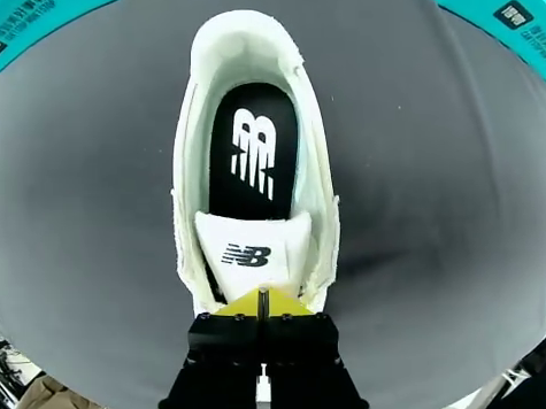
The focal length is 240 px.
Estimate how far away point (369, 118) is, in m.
0.191
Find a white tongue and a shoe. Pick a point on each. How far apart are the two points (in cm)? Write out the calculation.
White tongue: pixel (251, 254), depth: about 10.8 cm
Shoe: pixel (255, 205), depth: about 16.1 cm
Gap across the image: about 2.2 cm
Depth gap = 16.1 - 10.8 = 5.3 cm
Straight-line distance = sqrt(gap across the image^2 + depth gap^2) = sqrt(2.2^2 + 5.3^2) = 5.7 cm
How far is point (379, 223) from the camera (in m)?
0.201
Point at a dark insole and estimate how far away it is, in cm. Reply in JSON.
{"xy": [253, 153], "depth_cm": 15.6}
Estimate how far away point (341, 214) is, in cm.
20.1
